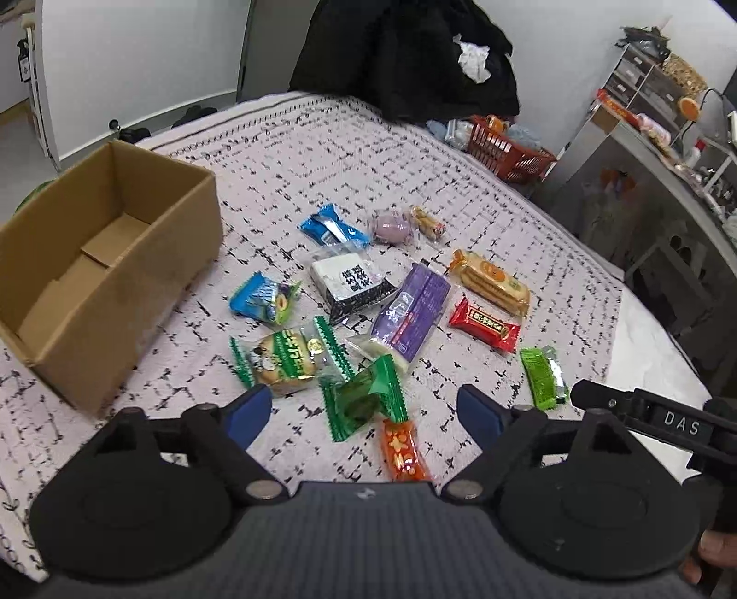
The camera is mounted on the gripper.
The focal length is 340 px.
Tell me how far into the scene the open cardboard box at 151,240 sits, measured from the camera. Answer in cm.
20.0 cm
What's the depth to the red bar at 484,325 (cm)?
32.1 cm
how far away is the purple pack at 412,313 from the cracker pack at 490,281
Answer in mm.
115 mm
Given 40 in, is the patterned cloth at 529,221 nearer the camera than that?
yes
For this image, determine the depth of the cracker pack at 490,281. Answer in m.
0.353 m
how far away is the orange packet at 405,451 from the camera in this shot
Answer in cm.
22.7 cm
